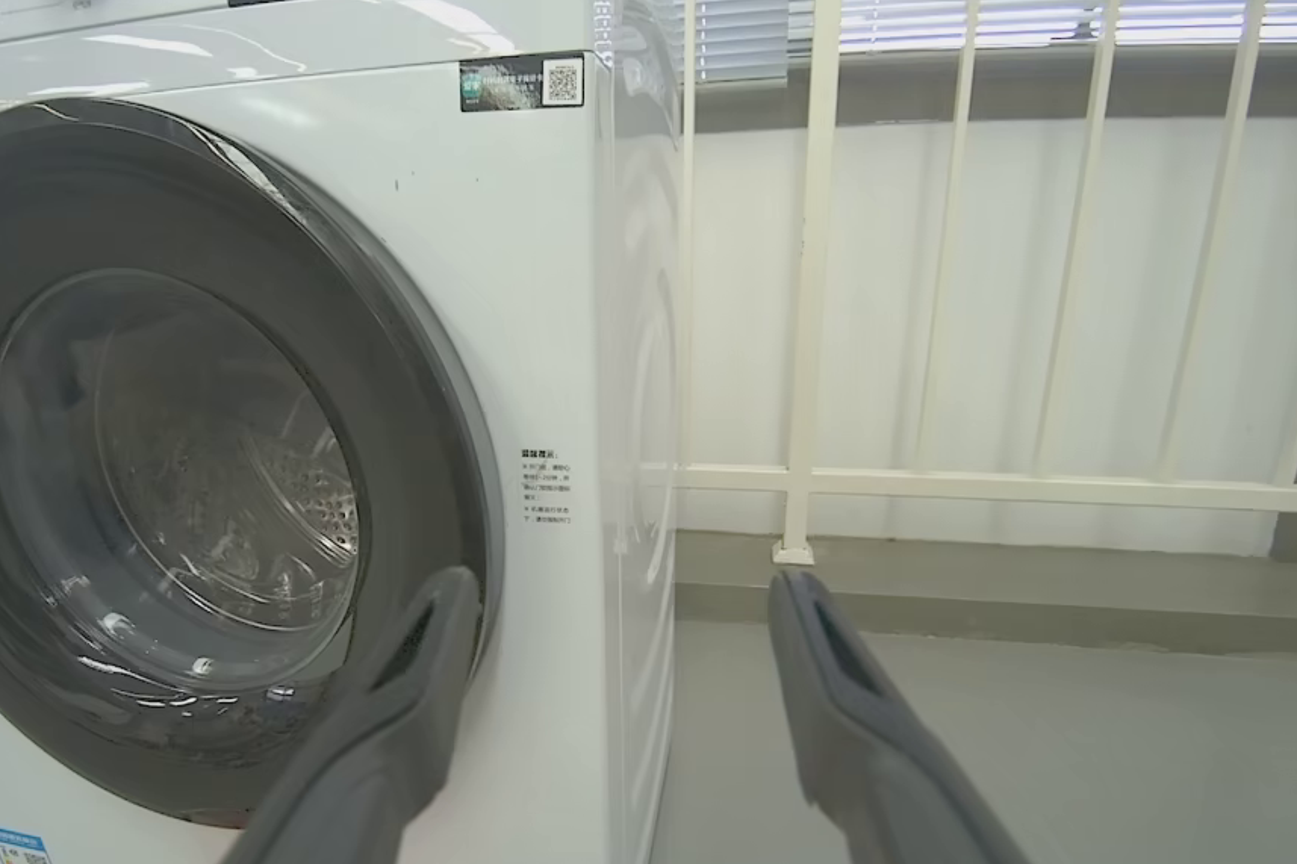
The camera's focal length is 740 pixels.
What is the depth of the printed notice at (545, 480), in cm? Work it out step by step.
Physical size: about 4.6 cm
Edges: (545, 450), (545, 524)
Size in the image = 524 - 450 = 74 px
Depth = focal length * physical size / size in the image = 740 * 4.6 / 74 = 46.0 cm
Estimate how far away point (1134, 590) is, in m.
1.254
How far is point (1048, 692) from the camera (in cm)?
110.7
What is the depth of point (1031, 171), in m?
1.203
